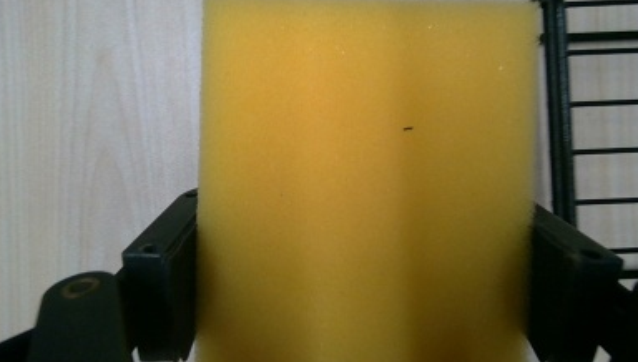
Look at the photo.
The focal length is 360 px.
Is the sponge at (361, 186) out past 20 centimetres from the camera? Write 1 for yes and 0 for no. 0
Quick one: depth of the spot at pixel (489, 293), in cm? 7.6 centimetres
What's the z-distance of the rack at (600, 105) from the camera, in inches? 6.4 inches
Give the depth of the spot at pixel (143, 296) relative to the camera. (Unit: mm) 66 millimetres
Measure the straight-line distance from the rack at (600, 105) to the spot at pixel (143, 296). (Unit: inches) 7.7 inches
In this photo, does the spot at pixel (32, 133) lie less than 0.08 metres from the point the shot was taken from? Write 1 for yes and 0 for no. 0
